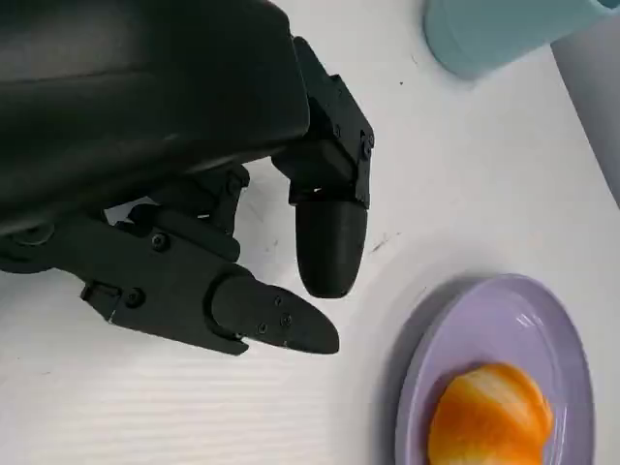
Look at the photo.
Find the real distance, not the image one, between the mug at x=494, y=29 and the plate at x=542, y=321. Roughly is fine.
8 inches
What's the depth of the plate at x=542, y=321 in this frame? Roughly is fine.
11 inches
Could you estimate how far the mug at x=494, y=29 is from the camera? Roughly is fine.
9 inches
